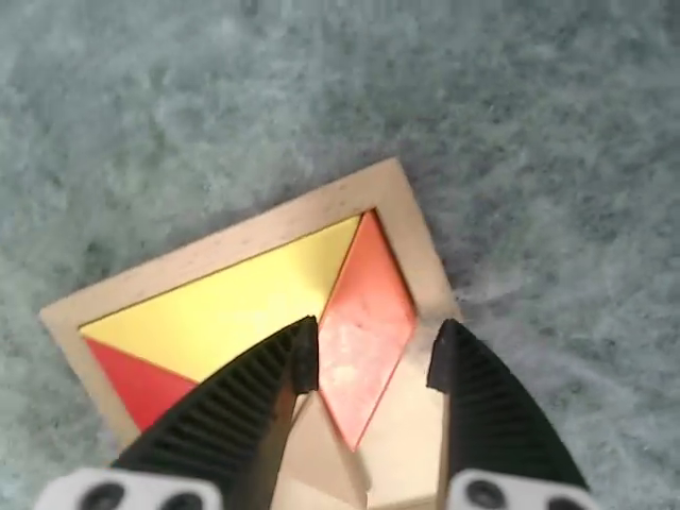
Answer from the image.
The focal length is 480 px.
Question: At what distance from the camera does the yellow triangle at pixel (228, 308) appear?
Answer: Around 14.2 cm

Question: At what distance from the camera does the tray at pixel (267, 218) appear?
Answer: Around 13.3 cm

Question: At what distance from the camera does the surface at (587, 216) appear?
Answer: Around 12.8 cm

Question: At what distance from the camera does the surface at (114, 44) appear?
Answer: Around 13.3 cm

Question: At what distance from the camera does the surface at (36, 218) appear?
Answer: Around 15.2 cm

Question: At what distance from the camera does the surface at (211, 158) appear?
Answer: Around 13.8 cm

